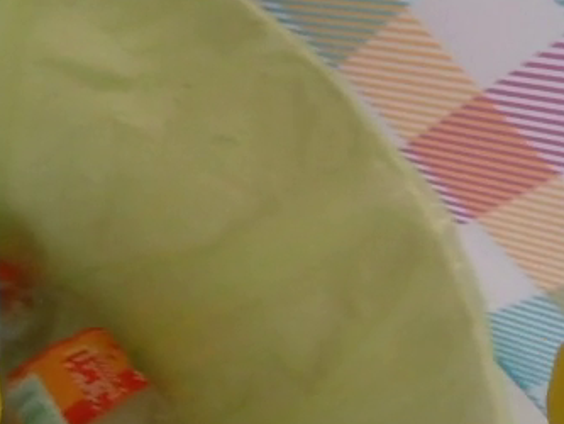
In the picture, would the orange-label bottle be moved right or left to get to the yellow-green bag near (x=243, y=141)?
right
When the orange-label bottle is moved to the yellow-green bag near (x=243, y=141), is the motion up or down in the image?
up
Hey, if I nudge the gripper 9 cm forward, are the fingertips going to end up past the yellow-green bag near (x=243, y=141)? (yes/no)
No
